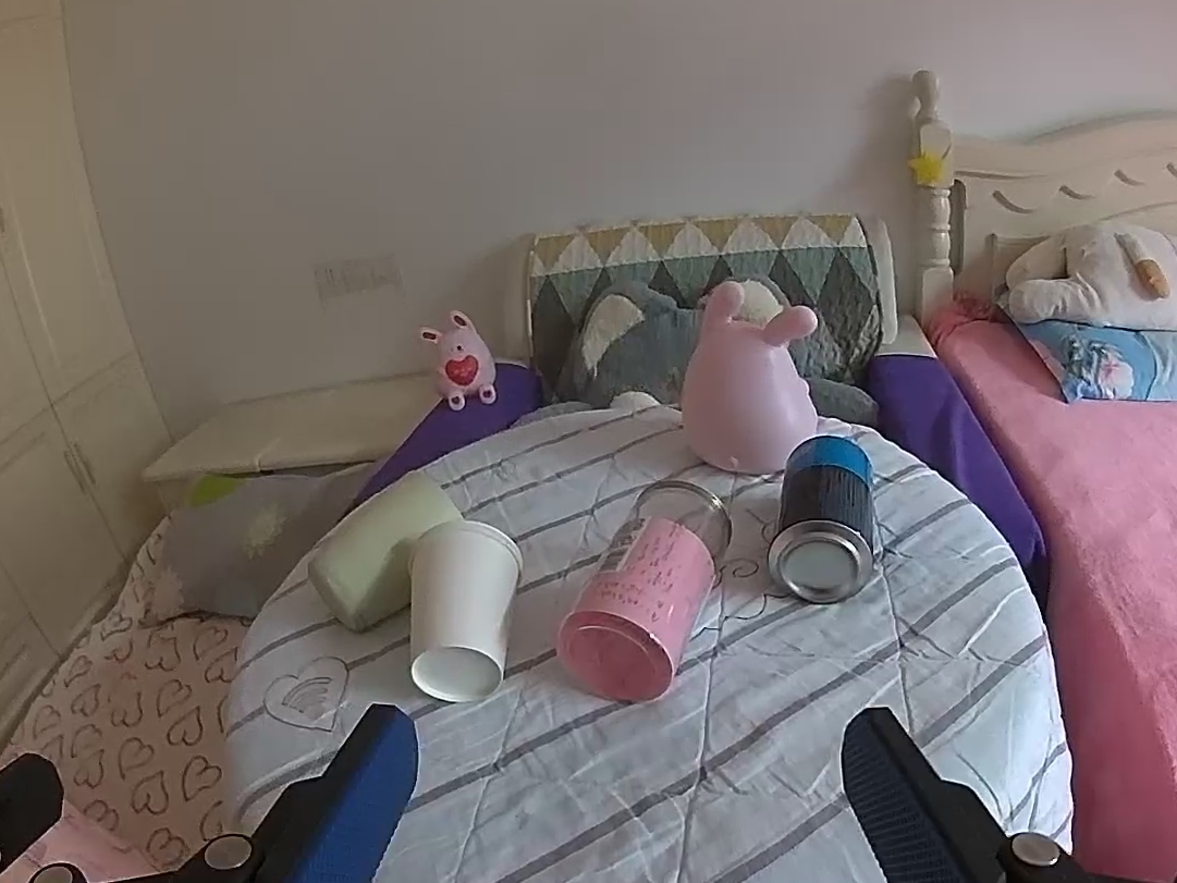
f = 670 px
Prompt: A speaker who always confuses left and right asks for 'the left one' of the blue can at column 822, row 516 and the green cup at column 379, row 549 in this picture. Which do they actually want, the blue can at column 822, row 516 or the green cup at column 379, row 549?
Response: the blue can

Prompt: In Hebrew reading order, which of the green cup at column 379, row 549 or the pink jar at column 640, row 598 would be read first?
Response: the pink jar

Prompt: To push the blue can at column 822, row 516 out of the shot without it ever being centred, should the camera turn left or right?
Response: left

